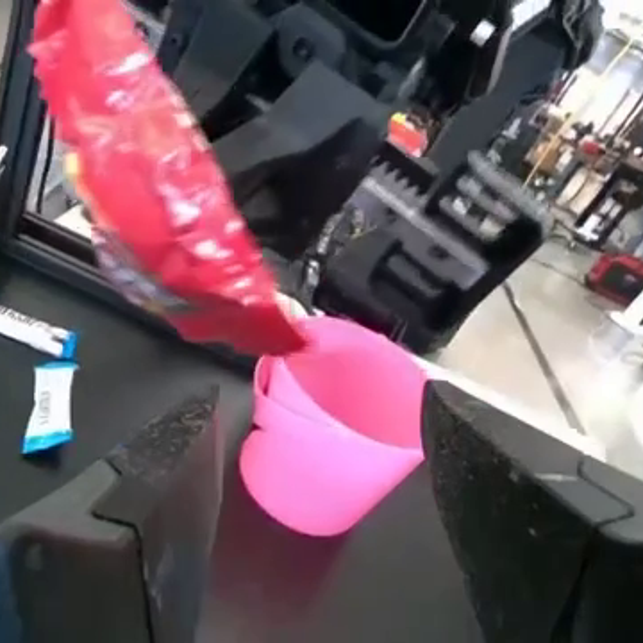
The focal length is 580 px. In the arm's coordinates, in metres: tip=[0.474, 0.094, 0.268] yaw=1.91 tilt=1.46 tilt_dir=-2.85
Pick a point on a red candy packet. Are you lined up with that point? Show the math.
Red candy packet: pixel (177, 250)
Where the gripper would land, going straight down: below the picture
Gap right in the picture: about -0.035 m
Gap up in the picture: about 0.003 m
Picture right, in the arm's axes = (cos(yaw), sin(yaw)) = (cos(1.91), sin(1.91)) = (-0.333, 0.943)
Picture up, in the arm's axes = (-sin(yaw), cos(yaw)) = (-0.943, -0.333)
Move = gap right * picture right + gap up * picture up = -0.035 * (-0.333, 0.943) + 0.003 * (-0.943, -0.333) = (0.009, -0.034) m
New position = tip + move = (0.474, 0.094) + (0.009, -0.034) = (0.483, 0.060) m
Length of the move = sqrt(0.009^2 + (-0.034)^2) = 0.035 m
Lined up (within 0.02 m)? 0.035 >= 0.02, so no
